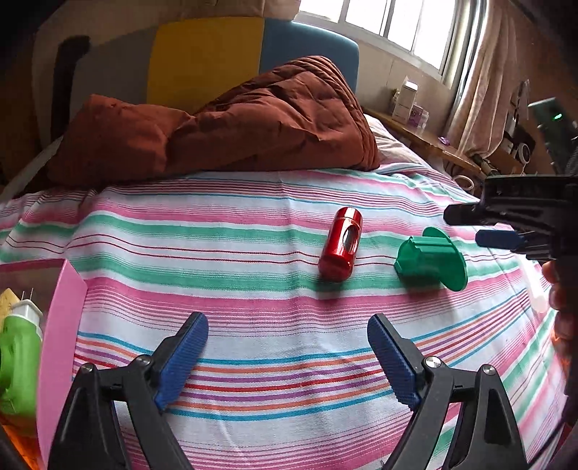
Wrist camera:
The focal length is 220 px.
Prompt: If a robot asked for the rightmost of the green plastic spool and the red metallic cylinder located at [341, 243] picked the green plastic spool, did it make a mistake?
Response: no

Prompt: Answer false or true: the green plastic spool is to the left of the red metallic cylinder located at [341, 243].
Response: false

